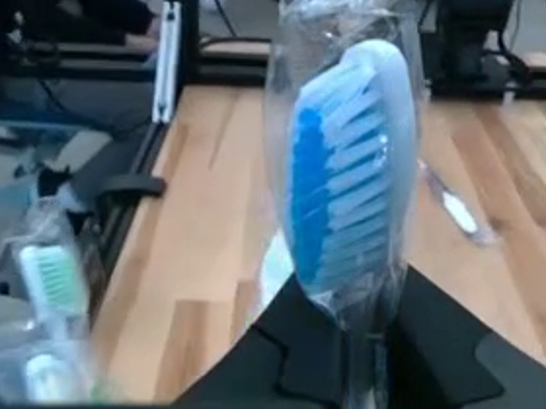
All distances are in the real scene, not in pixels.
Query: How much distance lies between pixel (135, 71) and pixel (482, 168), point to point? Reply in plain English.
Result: Roughly 447 mm in a straight line.
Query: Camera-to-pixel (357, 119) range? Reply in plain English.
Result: 75 mm or so.
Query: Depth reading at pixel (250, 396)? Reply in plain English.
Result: I'd estimate 61 mm.
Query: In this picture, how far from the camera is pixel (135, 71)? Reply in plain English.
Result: Looks like 815 mm.
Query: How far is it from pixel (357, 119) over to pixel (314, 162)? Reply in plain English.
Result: It's about 7 mm.
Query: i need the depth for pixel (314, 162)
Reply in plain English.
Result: The depth is 77 mm.
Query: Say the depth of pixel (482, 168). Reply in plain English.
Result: 660 mm from the camera.
